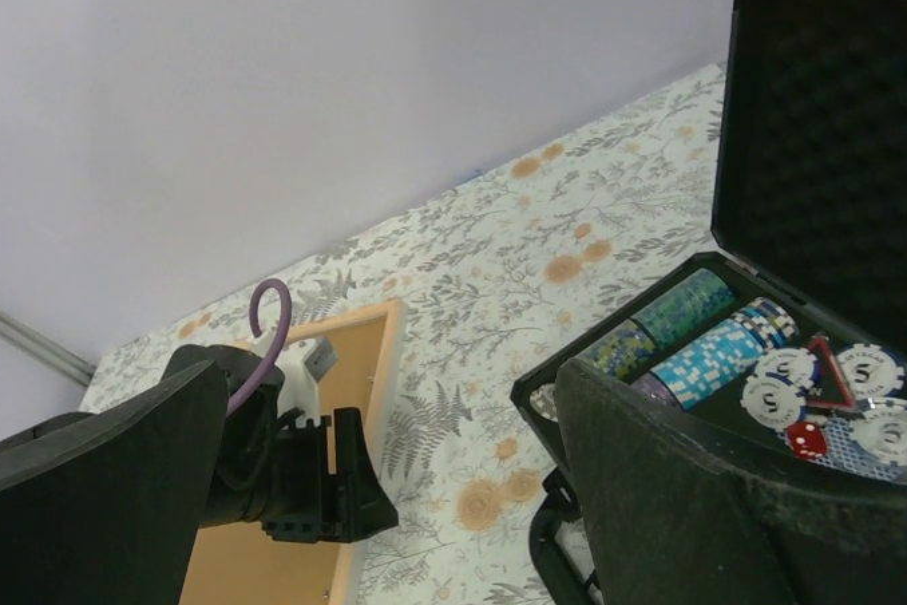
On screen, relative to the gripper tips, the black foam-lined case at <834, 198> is higher.
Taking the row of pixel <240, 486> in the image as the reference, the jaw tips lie above it.
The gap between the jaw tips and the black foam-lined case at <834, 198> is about 0.37 metres.
